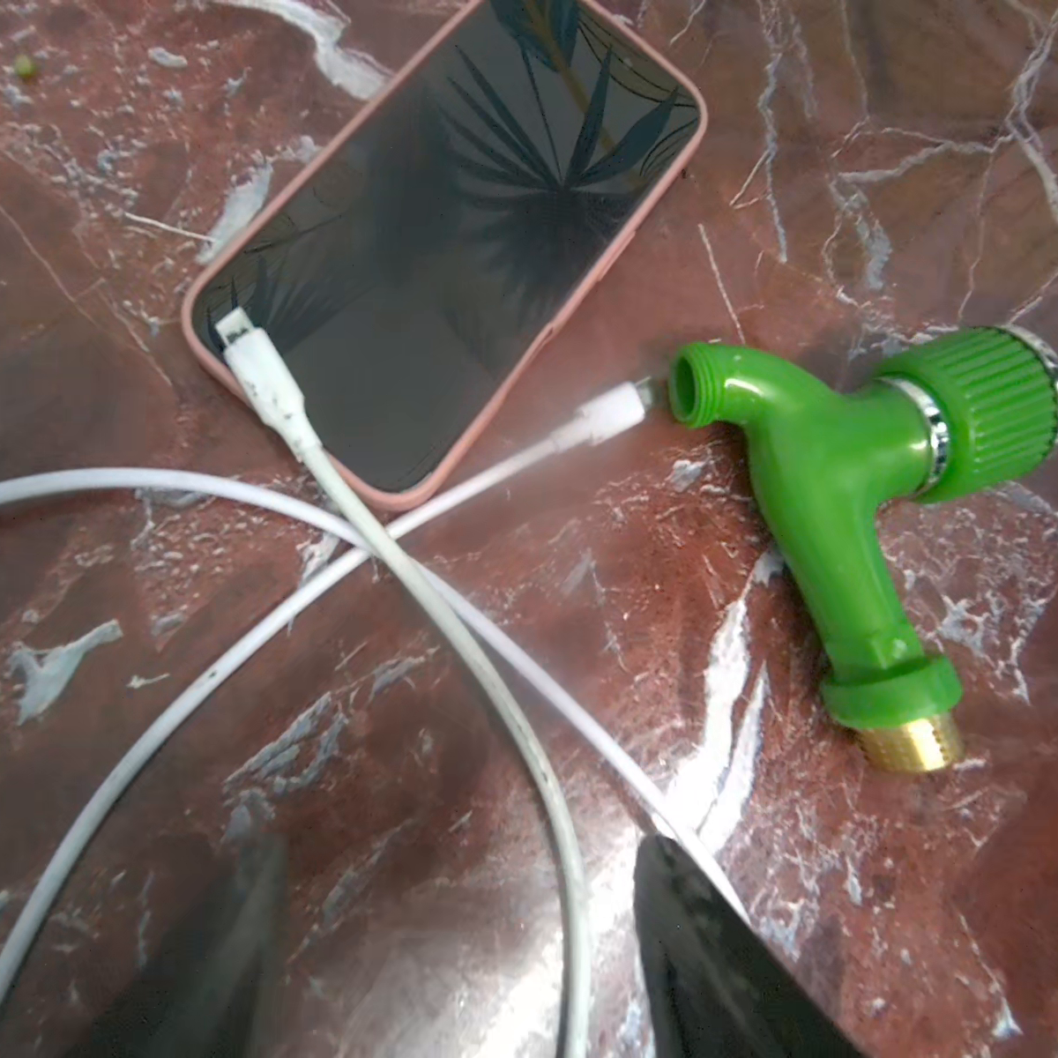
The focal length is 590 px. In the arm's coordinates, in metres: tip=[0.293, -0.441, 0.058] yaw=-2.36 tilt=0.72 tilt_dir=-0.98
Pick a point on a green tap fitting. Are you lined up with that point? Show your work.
Green tap fitting: at (960, 416)
Going straight down, the gripper lands at: (426, 806)
Gap right in the image ≈ 0.119 m
Gap up in the image ≈ 0.082 m
Image right, in the arm's axes = (cos(yaw), sin(yaw)) = (cos(-2.36), sin(-2.36)) = (-0.710, -0.704)
Image up, in the arm's axes = (-sin(yaw), cos(yaw)) = (0.704, -0.710)
Move = gap right × image right + gap up × image up = 0.119 × (-0.710, -0.704) + 0.082 × (0.704, -0.710) = (-0.027, -0.142) m
New position = tip + move = (0.293, -0.441) + (-0.027, -0.142) = (0.266, -0.583) m
Length of the move = √((-0.027)² + (-0.142)²) = 0.145 m
Lined up (within 0.02 m)? 0.145 ≥ 0.02, so no
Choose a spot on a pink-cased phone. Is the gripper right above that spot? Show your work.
Pink-cased phone: at (396, 501)
Going straight down, the gripper lands at: (426, 806)
Gap right in the image ≈ -0.009 m
Gap up in the image ≈ 0.065 m
Image right, in the arm's axes = (cos(yaw), sin(yaw)) = (cos(-2.36), sin(-2.36)) = (-0.710, -0.704)
Image up, in the arm's axes = (-sin(yaw), cos(yaw)) = (0.704, -0.710)
Move = gap right × image right + gap up × image up = -0.009 × (-0.710, -0.704) + 0.065 × (0.704, -0.710) = (0.052, -0.040) m
New position = tip + move = (0.293, -0.441) + (0.052, -0.040) = (0.345, -0.481) m
Length of the move = √(0.052² + (-0.040)²) = 0.066 m
Lined up (within 0.02 m)? 0.066 ≥ 0.02, so no
